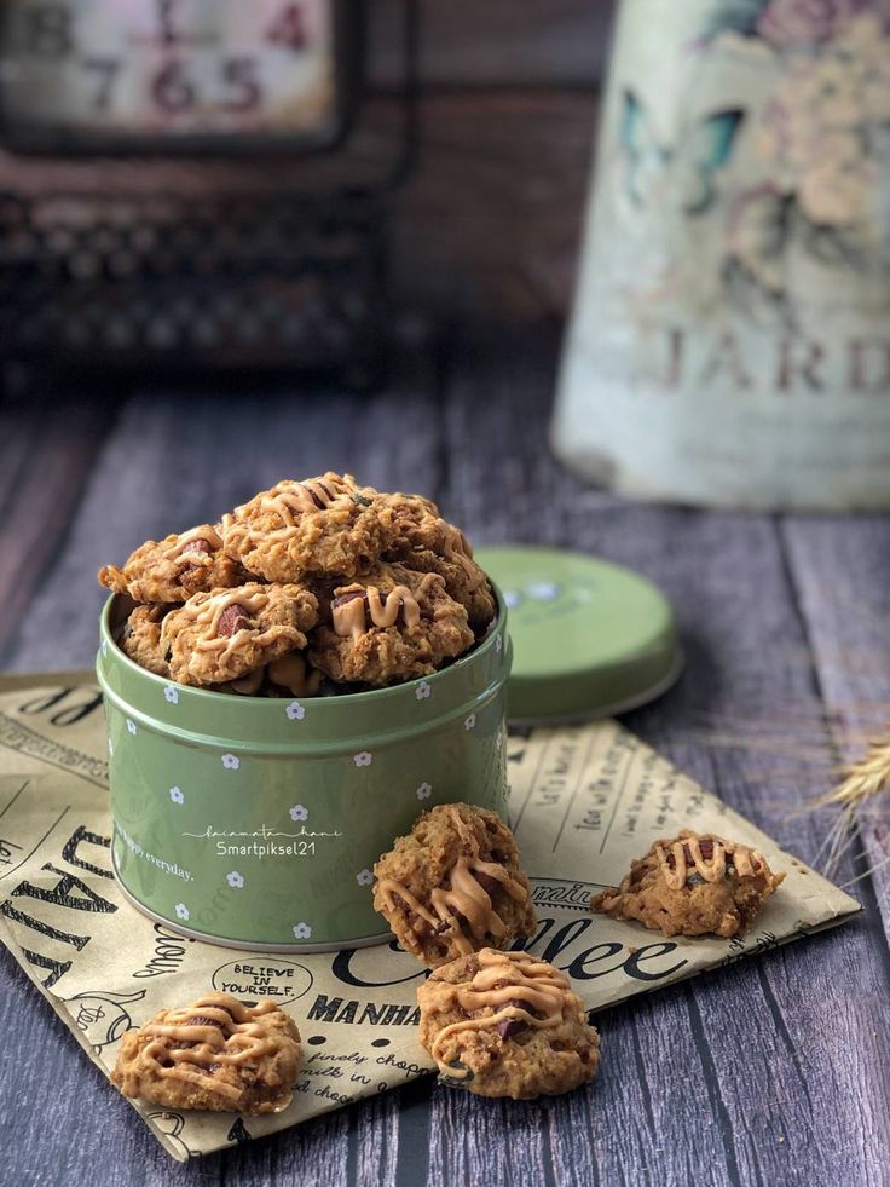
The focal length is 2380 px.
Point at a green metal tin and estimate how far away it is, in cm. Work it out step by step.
Pixel: (285, 793)
Edges: (115, 829), (503, 745)
Size in the image = √((503 − 115)² + (829 − 745)²) = 397 px
Real size ≈ 9.5 cm
Depth = focal length × real size ÷ size in the image = 2380 × 9.5 ÷ 397 = 57.0 cm
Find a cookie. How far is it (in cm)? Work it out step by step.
Pixel: (213, 1056)
Edges: (116, 1064), (298, 1054)
Size in the image = √((298 − 116)² + (1064 − 1054)²) = 182 px
Real size ≈ 4.0 cm
Depth = focal length × real size ÷ size in the image = 2380 × 4.0 ÷ 182 = 52.3 cm
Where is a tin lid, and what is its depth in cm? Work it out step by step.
Pixel: (582, 633)
Edges: (475, 553), (659, 693)
Size in the image = √((659 − 475)² + (693 − 553)²) = 231 px
Real size ≈ 7.1 cm
Depth = focal length × real size ÷ size in the image = 2380 × 7.1 ÷ 231 = 73.2 cm
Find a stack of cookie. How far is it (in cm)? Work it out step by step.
Pixel: (306, 593)
Edges: (107, 586), (484, 578)
Size in the image = √((484 − 107)² + (586 − 578)²) = 377 px
Real size ≈ 9.0 cm
Depth = focal length × real size ÷ size in the image = 2380 × 9.0 ÷ 377 = 56.8 cm
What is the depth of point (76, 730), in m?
0.68
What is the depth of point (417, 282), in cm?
107.2
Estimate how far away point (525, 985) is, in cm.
54.3
